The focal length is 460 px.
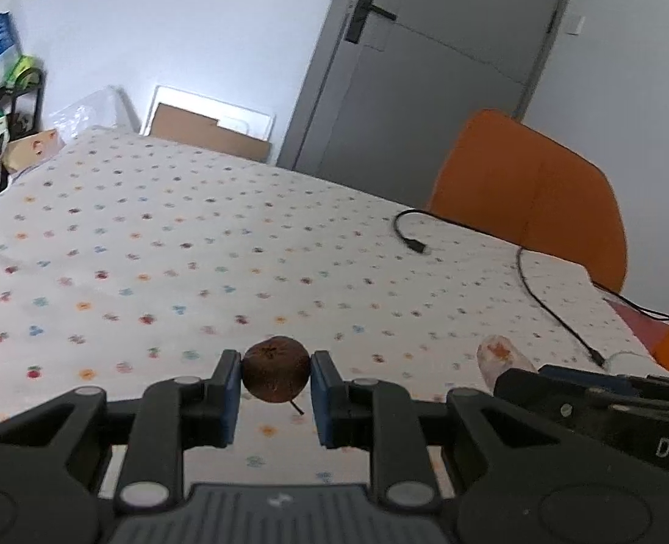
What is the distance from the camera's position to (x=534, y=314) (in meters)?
0.431

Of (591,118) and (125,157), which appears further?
(591,118)

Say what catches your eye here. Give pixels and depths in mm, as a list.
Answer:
- dotted cloth (161, 262): 281 mm
- small brown fruit (275, 370): 138 mm
- grey door (454, 18): 1477 mm

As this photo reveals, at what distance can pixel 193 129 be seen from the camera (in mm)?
1531

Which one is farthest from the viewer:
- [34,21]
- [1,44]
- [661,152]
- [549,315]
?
[34,21]

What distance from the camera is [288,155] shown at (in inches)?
66.56

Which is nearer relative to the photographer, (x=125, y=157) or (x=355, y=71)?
(x=125, y=157)

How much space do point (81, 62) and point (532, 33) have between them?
178.0 centimetres

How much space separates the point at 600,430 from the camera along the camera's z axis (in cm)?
12.0

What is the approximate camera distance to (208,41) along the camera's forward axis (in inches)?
56.78

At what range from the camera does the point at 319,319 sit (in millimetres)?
295

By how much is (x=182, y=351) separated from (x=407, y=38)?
160.4 centimetres

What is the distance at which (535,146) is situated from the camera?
0.786 meters

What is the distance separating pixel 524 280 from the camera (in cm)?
48.7

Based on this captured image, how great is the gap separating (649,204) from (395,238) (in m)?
1.010

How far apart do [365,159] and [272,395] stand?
5.454ft

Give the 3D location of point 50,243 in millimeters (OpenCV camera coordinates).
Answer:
(-179, -17, 247)

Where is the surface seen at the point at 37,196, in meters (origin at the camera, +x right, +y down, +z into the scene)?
(-0.221, -0.056, 0.284)
